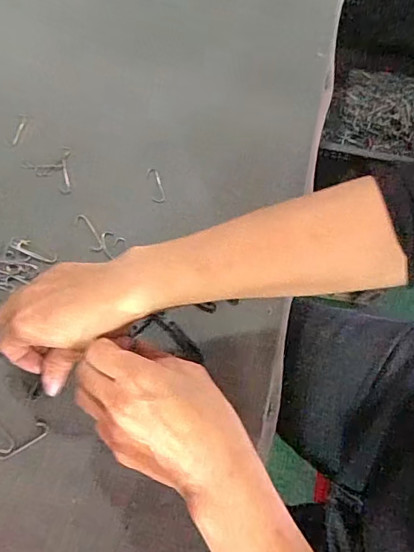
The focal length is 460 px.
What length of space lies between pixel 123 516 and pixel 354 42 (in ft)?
2.54

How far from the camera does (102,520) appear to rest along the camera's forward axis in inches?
13.14

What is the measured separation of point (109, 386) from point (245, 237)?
0.13 meters

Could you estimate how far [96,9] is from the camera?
1.781 ft

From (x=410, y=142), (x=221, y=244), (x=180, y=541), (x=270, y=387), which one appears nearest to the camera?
(x=221, y=244)

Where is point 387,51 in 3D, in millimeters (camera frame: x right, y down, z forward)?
(298, -379, 764)

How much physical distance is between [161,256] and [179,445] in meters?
0.12

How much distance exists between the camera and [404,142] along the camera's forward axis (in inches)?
27.05

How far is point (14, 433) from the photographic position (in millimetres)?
348

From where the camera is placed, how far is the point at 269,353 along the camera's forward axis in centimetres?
39.8

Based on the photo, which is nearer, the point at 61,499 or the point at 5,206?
the point at 61,499

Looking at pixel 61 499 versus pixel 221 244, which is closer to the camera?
pixel 221 244

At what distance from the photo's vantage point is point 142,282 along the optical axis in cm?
29.9

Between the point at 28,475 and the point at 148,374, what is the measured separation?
14.1 centimetres

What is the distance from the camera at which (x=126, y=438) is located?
0.28 meters

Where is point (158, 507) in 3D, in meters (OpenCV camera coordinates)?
(-0.037, 0.166, 0.341)

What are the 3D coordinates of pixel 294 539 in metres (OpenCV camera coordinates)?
(0.044, 0.137, 0.254)

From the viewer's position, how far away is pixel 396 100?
71.2 cm

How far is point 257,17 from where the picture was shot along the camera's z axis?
650 mm

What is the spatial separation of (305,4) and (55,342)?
61.2 cm

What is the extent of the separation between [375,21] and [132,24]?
0.42m

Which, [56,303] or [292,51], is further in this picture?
[292,51]

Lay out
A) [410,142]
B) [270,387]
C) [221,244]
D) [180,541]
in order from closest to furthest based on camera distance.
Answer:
[221,244] < [180,541] < [270,387] < [410,142]
